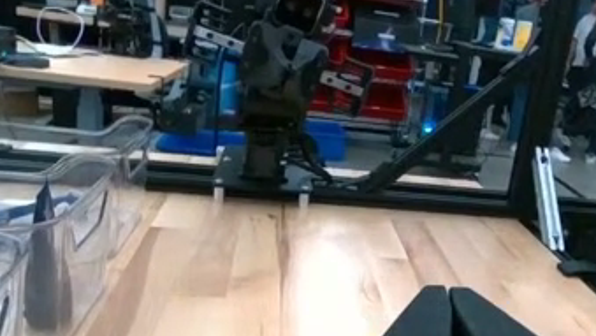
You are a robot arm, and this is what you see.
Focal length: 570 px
1. What's the distance to pixel (78, 277) from the camera position? Use metres.
0.452 metres.
2. I want to know how far pixel (581, 245) is from the camera. Use metres.
0.765 metres.
3. nearer the camera? pixel (452, 78) or pixel (528, 211)
Pixel (528, 211).
4. Say the depth of pixel (6, 271). Use metres.
0.297 metres.
5. Am I right that pixel (23, 73) is closer to the camera than pixel (410, 64), or not? True or false?
True.
6. What is the true 3D distance from pixel (6, 271) to pixel (452, 78)? Use metres.
4.193 metres.
